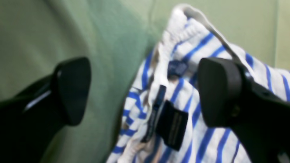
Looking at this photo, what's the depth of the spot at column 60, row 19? around 0.173 m
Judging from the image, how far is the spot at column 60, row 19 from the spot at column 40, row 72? around 0.060 m
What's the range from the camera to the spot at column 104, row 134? around 0.173 m
